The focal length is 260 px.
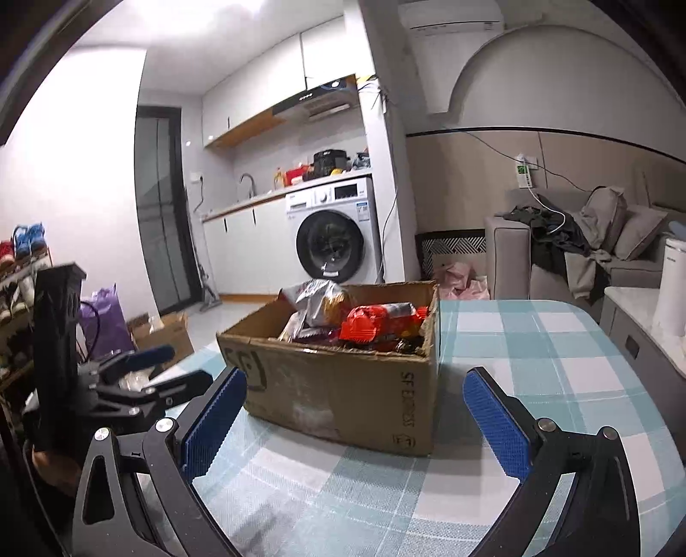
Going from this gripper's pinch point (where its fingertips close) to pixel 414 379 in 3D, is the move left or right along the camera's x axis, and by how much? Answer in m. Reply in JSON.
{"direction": "right", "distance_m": 0.034}

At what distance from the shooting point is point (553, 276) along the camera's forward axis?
0.950 meters

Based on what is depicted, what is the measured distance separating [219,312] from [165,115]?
6.681 ft

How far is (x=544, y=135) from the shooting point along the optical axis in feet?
4.067

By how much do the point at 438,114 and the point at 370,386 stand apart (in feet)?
6.749

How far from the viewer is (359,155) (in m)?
1.498

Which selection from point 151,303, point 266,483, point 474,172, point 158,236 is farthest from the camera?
point 158,236

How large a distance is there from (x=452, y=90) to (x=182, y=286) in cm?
284.3

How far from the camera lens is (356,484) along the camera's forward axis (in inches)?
6.28

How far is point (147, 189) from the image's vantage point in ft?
5.294

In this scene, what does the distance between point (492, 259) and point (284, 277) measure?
1520mm

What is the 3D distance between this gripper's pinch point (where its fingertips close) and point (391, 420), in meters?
0.068

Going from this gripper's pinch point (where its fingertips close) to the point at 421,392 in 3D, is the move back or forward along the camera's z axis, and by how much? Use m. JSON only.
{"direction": "forward", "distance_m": 0.023}

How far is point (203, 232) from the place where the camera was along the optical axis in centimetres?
221.5

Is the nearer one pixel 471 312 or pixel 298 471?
pixel 298 471

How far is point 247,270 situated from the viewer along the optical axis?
7.151ft

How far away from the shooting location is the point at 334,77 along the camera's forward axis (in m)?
1.369

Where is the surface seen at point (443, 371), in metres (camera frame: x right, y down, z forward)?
(0.100, 0.086, 0.282)

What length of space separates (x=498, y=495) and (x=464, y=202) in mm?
1909

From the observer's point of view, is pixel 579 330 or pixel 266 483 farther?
pixel 579 330

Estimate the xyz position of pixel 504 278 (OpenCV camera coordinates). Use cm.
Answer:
(69.1, -8.2, 109.0)

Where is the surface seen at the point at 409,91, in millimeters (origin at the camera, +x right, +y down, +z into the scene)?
(404, -1553, 1515)

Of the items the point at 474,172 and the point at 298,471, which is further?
the point at 474,172

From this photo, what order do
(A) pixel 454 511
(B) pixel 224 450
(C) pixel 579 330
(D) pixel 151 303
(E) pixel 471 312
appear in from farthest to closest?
(D) pixel 151 303
(E) pixel 471 312
(C) pixel 579 330
(B) pixel 224 450
(A) pixel 454 511

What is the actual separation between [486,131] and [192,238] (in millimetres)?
2660

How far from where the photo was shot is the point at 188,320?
6.720 feet

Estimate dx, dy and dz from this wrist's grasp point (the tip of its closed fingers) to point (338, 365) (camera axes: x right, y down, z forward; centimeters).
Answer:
(-1.2, 0.8, 3.6)
